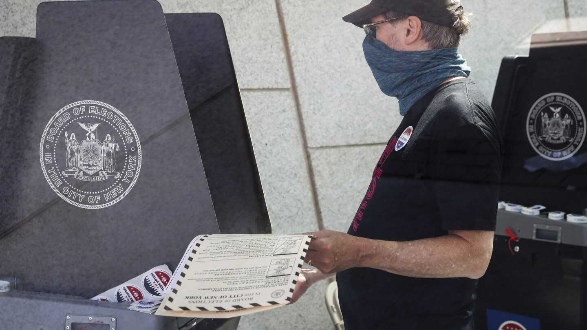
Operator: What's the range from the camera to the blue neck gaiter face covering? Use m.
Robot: Approx. 1.86 m.
